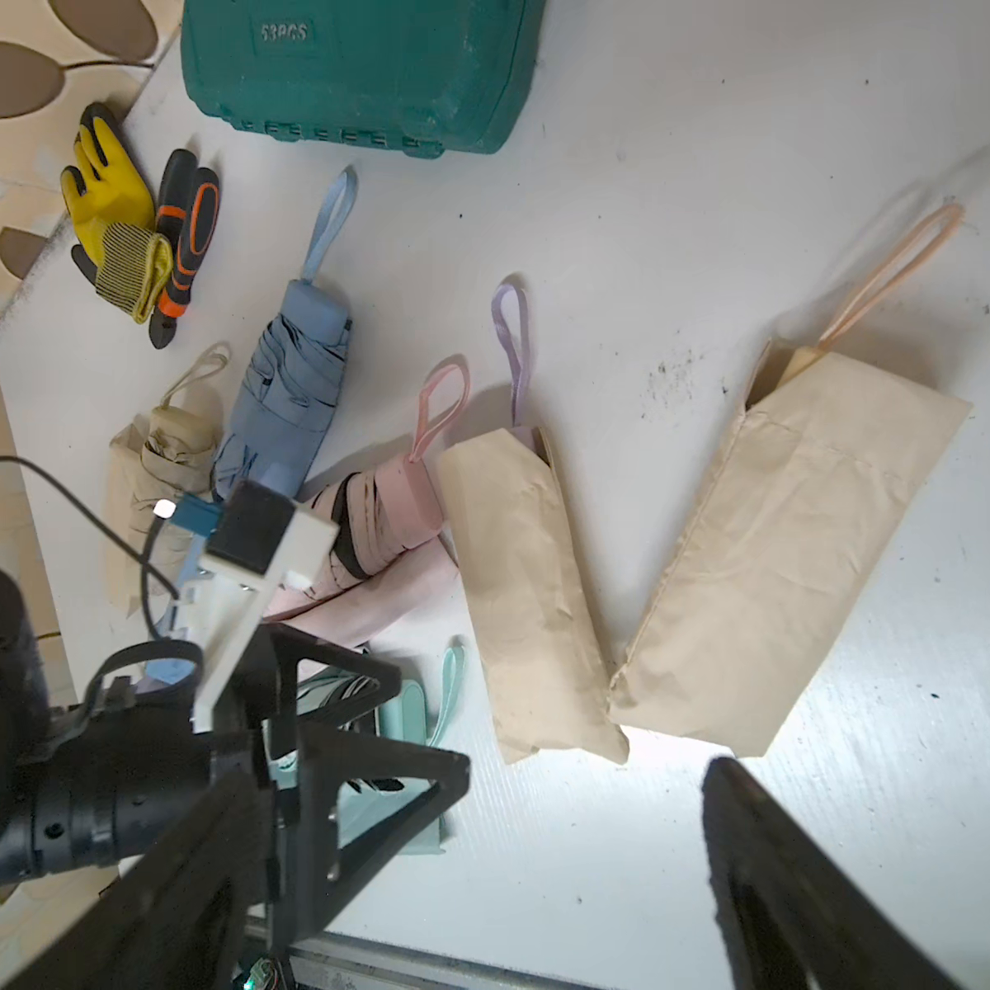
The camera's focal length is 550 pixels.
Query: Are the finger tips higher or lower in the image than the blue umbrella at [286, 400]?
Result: Lower.
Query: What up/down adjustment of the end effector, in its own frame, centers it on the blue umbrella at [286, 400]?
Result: Down by 3.1 centimetres.
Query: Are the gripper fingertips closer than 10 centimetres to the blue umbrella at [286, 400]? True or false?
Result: False.
